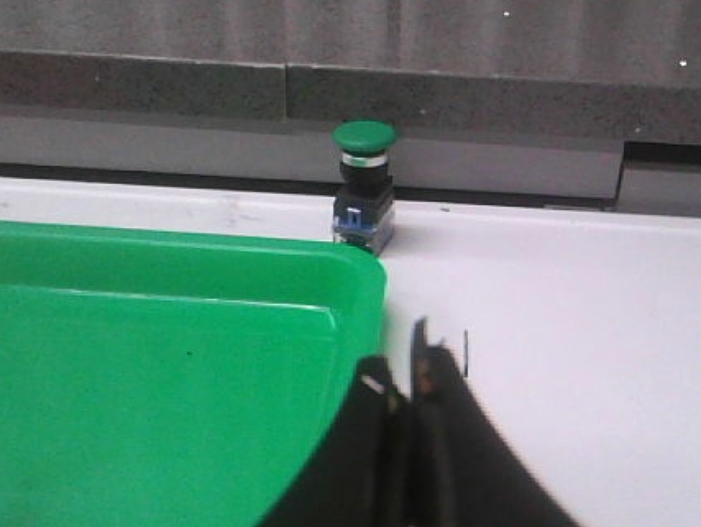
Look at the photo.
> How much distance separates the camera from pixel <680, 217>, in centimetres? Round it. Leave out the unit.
54
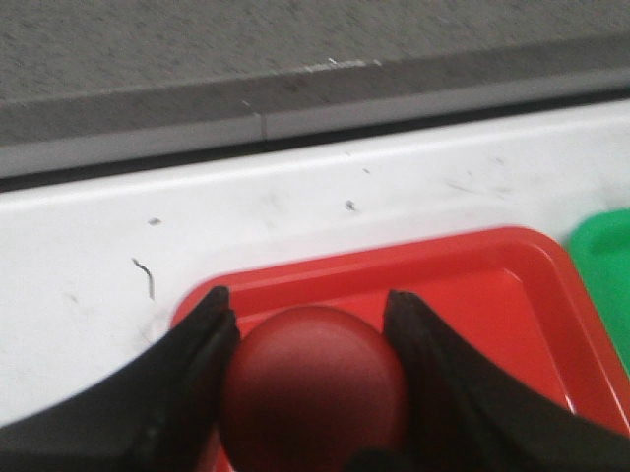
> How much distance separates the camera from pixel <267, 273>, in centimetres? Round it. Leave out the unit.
31
